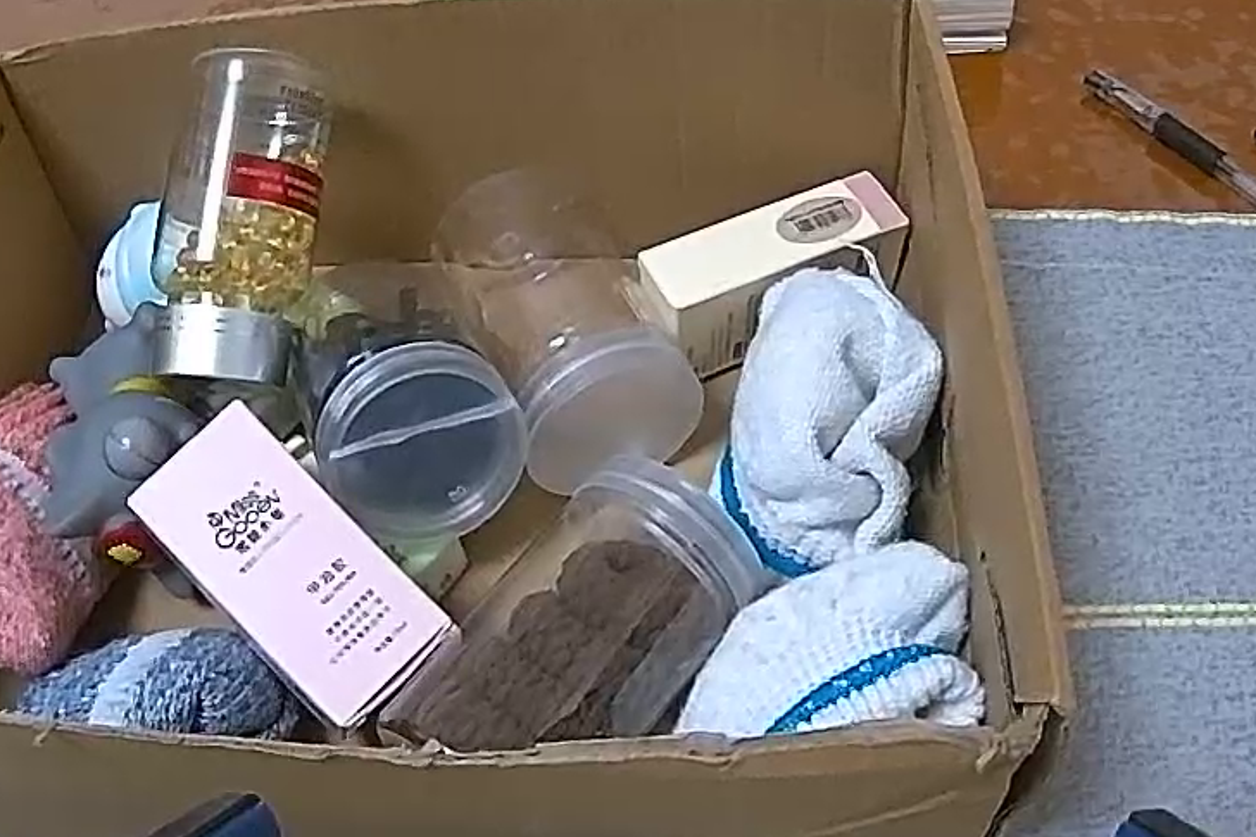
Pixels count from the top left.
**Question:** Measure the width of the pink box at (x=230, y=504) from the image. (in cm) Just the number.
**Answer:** 3.7

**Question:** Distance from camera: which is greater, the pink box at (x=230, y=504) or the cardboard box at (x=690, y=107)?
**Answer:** cardboard box

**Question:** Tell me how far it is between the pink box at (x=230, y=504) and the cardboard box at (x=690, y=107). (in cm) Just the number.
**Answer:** 17.5

